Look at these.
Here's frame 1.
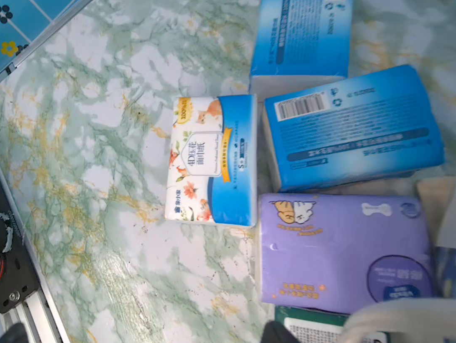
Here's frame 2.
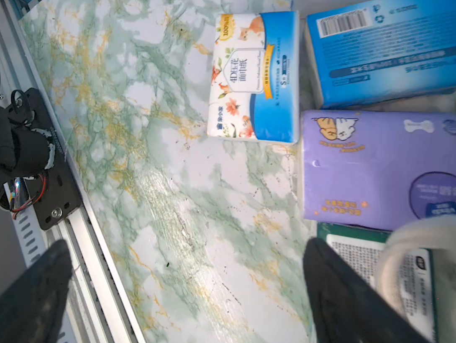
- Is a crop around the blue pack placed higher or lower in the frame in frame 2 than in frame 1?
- Higher
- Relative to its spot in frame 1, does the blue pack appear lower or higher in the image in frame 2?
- Higher
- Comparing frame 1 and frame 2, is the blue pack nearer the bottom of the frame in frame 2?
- No
